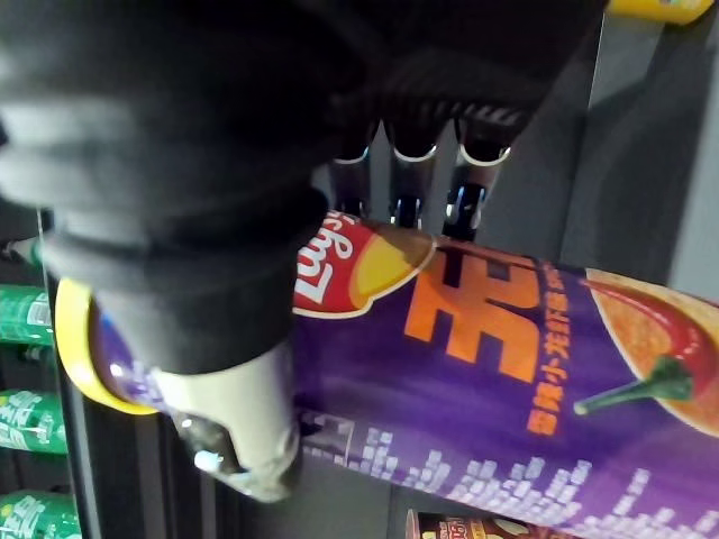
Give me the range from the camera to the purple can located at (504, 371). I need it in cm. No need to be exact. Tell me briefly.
It's about 9 cm away.
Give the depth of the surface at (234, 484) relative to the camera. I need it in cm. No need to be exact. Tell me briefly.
Estimated at 8 cm.
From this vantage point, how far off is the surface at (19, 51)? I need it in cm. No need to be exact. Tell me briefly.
4 cm from the camera.
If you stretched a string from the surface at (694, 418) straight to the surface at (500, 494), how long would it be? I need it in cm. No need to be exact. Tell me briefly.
Somewhere around 5 cm.
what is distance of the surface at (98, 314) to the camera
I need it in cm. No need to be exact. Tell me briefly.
10 cm, roughly.
